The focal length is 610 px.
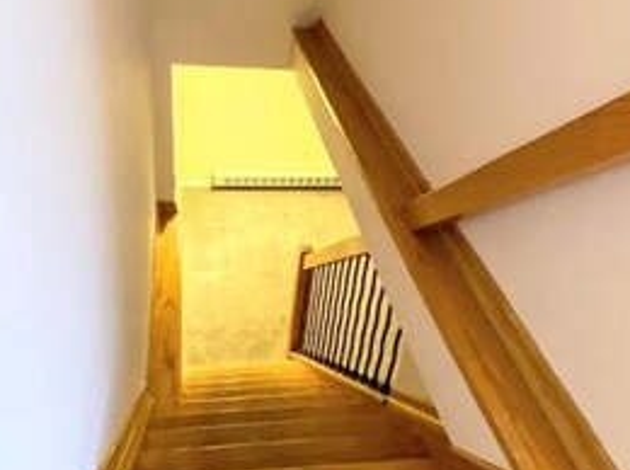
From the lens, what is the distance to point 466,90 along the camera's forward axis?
1.59 meters

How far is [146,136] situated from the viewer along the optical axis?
2.74 m

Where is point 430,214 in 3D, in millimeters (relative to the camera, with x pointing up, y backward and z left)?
(57, -1610, -303)

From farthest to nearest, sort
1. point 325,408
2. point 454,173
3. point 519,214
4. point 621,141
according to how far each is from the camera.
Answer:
1. point 325,408
2. point 454,173
3. point 519,214
4. point 621,141

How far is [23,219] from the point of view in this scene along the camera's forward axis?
0.69 metres

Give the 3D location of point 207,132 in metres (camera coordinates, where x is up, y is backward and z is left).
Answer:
(0.84, -4.89, 0.88)

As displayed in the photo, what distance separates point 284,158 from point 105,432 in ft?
13.3

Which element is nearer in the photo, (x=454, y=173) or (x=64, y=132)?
(x=64, y=132)

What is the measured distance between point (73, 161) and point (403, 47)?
1.31 metres

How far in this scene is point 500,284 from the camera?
1454 mm

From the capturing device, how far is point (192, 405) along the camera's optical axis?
2.87m

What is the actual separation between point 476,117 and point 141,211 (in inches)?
57.3

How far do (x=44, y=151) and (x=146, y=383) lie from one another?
171cm

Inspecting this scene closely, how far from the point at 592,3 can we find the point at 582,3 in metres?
0.03

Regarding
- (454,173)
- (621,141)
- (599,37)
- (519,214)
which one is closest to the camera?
(621,141)

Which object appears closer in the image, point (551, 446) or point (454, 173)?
point (551, 446)

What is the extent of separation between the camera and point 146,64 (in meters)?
2.73

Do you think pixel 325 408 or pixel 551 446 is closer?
pixel 551 446

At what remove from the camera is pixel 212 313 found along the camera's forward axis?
182 inches

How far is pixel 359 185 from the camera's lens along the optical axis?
2135 millimetres

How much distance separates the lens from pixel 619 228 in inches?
41.8

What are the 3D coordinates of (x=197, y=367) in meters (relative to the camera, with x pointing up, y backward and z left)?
(-0.95, -4.37, 0.85)

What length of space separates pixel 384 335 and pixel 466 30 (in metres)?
1.45
